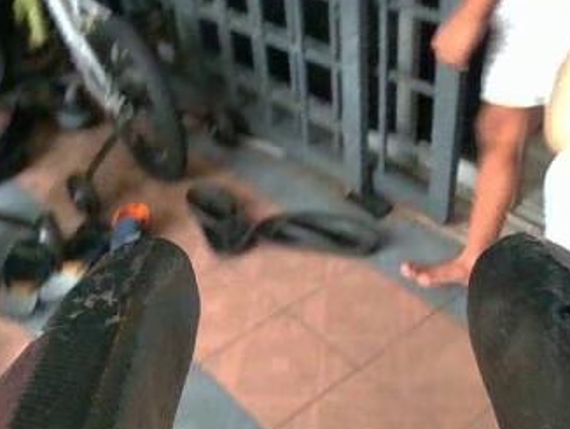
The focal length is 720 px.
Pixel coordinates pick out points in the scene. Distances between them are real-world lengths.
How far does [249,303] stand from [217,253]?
14.2 cm

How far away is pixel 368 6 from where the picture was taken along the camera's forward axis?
122.0cm

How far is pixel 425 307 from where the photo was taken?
116.4cm

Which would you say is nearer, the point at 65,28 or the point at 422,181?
the point at 422,181

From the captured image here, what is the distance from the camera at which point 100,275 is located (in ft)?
0.272

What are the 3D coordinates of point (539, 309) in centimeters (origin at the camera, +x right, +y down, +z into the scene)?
(2.9, 1.1, 8.0)

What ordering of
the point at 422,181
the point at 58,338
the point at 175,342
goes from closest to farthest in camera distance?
the point at 58,338, the point at 175,342, the point at 422,181

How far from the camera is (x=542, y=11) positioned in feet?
3.056

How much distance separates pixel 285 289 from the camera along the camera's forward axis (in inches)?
48.27

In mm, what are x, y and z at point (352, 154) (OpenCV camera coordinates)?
(129, -113, 1359)

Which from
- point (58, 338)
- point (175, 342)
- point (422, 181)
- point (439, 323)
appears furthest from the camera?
point (422, 181)

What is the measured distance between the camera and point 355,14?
1.221 m

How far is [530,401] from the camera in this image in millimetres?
82

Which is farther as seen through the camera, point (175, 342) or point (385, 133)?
point (385, 133)

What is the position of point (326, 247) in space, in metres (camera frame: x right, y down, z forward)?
(0.074, 0.060, 1.277)

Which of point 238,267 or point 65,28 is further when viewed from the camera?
point 65,28

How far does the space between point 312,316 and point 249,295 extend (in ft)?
0.397

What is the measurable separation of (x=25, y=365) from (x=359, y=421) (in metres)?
1.002

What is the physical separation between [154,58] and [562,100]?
0.774 metres

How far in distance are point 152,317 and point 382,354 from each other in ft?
3.470

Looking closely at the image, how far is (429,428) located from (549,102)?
18.60 inches

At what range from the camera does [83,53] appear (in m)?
1.513

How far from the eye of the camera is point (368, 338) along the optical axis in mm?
1129
